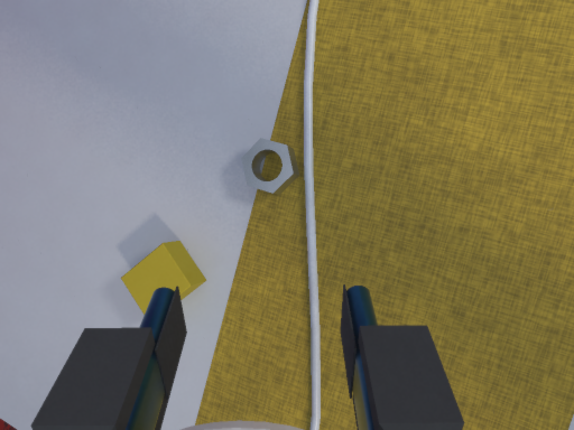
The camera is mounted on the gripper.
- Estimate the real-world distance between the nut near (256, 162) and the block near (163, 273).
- 3.8 inches
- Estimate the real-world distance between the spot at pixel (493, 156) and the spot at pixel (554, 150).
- 1.3 inches
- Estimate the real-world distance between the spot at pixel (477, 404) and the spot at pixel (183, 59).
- 11.9 inches
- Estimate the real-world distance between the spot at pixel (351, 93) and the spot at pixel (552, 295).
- 6.7 inches
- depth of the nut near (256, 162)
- 11.2 inches
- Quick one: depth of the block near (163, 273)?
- 11.3 inches
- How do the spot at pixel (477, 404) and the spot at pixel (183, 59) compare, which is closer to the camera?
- the spot at pixel (477, 404)
